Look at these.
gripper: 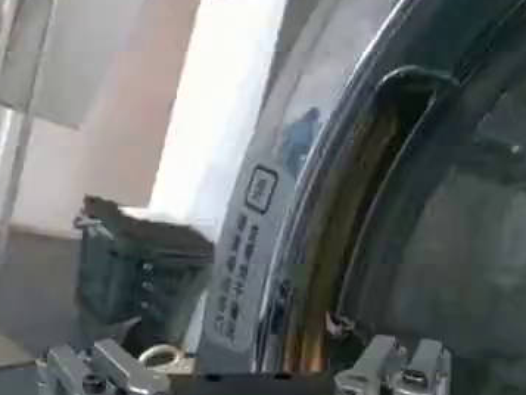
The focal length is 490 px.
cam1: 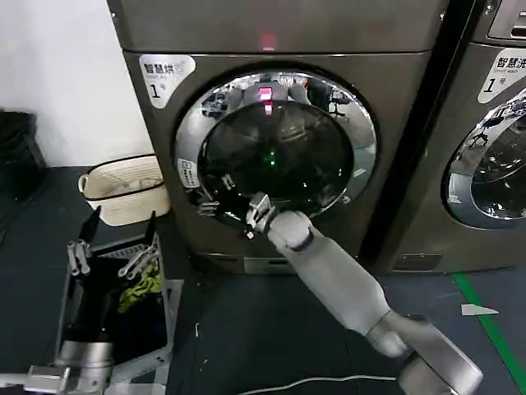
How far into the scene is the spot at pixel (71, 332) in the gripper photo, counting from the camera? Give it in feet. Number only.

4.8

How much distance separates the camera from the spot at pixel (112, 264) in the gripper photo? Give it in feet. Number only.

4.0

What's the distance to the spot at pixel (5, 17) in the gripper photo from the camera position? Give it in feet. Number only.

3.8

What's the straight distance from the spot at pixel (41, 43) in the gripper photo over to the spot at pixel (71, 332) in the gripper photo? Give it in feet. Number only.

2.8

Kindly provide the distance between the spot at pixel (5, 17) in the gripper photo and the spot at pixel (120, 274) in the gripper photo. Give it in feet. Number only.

2.3

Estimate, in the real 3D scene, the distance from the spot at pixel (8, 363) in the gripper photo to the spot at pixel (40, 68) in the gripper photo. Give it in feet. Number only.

2.6

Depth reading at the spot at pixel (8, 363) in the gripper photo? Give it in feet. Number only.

3.8

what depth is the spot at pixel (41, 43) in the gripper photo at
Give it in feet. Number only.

4.3

